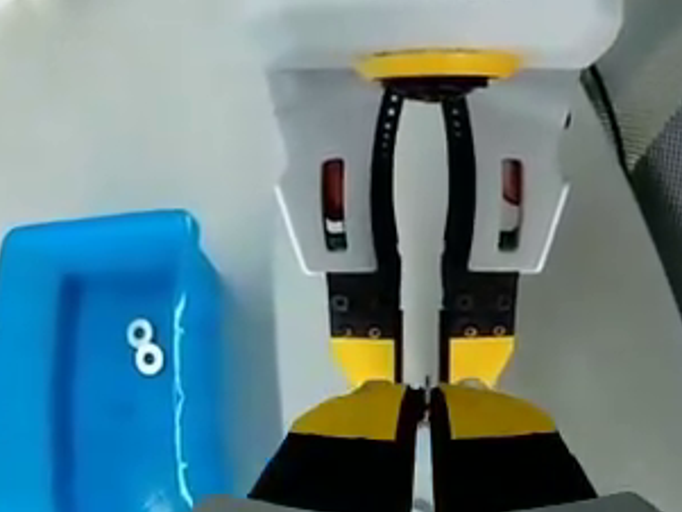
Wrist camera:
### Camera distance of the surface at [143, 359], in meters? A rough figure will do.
0.23 m

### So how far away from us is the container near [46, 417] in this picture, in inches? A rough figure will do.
8 in

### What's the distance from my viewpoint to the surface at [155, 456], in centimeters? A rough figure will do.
21 cm

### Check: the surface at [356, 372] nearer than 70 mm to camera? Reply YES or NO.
NO

